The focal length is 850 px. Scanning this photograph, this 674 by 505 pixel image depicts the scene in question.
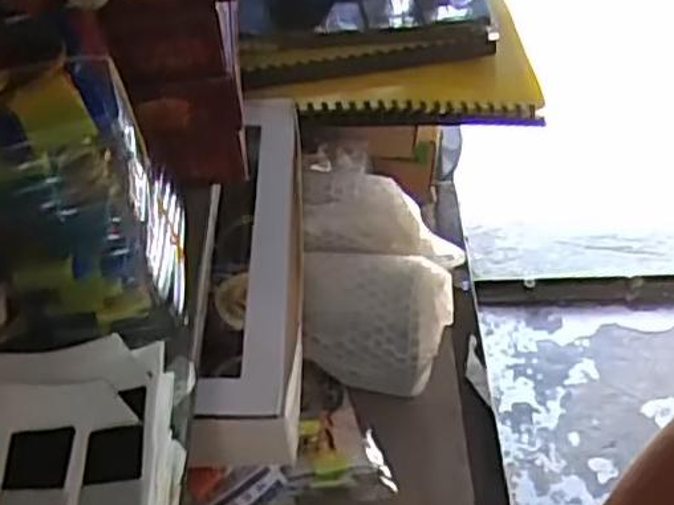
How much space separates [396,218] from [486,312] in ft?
3.542

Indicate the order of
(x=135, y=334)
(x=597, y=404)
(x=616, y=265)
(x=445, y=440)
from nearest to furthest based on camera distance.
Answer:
(x=135, y=334)
(x=445, y=440)
(x=597, y=404)
(x=616, y=265)

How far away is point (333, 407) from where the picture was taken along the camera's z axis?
70.3 centimetres

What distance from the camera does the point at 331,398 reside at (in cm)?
71.0

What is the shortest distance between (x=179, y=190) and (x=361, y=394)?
304 mm

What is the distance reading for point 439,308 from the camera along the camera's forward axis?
68.6 cm

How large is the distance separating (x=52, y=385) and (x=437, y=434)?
1.340ft

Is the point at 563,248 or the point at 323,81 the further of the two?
the point at 563,248

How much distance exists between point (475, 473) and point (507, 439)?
892 mm

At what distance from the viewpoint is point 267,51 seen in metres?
0.774

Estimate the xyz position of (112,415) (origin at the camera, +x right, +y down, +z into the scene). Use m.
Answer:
(-0.096, 0.070, 0.365)

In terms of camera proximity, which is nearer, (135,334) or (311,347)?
(135,334)

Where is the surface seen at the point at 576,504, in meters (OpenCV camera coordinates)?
(0.421, 0.443, 1.487)

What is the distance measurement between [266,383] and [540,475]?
1.111m

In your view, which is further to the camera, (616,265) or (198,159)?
(616,265)

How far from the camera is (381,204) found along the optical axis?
72.7 centimetres

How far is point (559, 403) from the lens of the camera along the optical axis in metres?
1.615

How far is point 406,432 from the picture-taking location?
710 mm

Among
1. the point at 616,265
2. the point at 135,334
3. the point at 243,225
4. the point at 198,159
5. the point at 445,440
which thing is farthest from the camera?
the point at 616,265

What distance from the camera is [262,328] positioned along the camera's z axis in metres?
0.571

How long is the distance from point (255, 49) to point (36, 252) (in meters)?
0.430

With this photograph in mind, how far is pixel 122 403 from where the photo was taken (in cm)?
36.7

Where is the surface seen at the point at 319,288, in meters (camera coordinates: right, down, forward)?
(-0.014, 0.029, 0.692)
